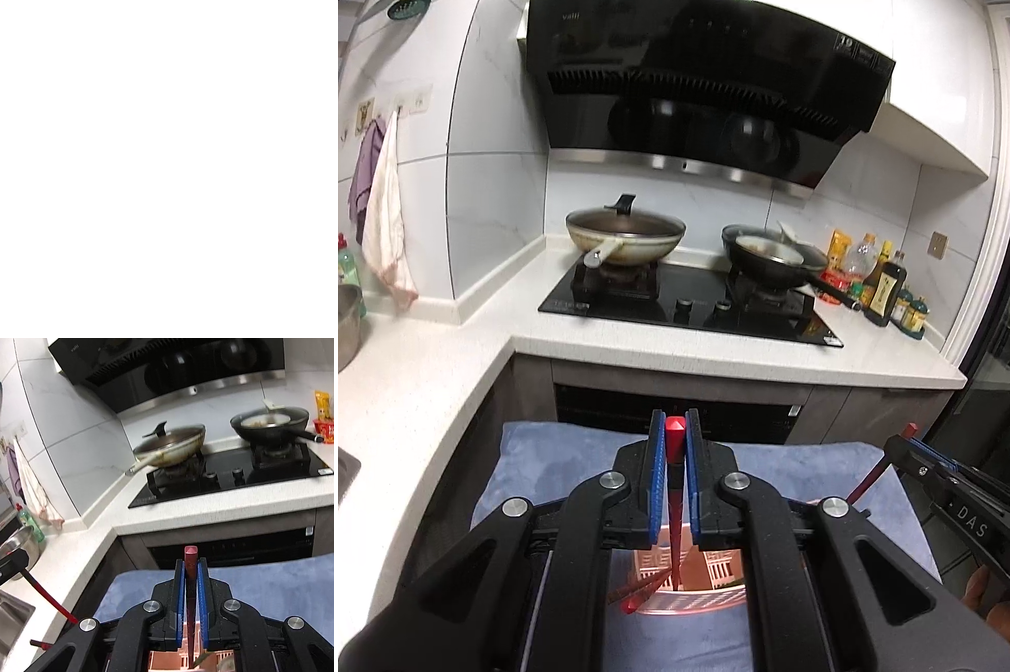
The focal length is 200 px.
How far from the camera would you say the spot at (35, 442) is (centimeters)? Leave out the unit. 63.9
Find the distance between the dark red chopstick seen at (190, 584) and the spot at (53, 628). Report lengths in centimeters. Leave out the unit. 50.3
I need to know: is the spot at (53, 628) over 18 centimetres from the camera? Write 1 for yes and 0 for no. 1
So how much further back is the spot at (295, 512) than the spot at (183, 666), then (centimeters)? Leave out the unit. 27.2
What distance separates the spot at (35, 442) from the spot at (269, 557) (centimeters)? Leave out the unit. 95.1
